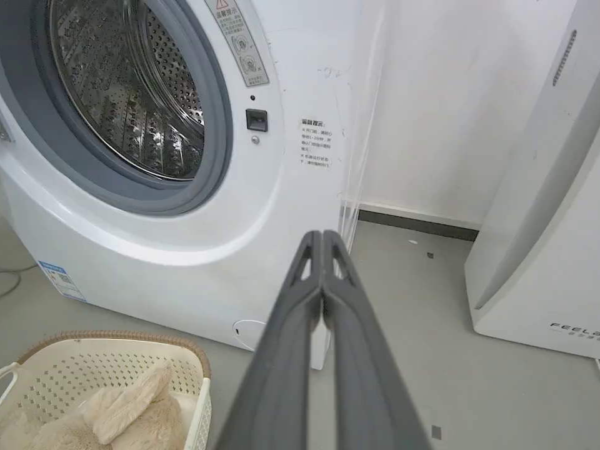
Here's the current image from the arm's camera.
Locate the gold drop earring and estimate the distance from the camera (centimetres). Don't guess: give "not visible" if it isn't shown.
not visible
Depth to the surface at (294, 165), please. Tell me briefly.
Somewhere near 31.9 cm.
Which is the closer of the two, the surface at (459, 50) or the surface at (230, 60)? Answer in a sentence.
That's the surface at (230, 60).
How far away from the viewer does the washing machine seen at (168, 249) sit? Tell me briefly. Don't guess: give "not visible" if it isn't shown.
Around 50.6 cm.
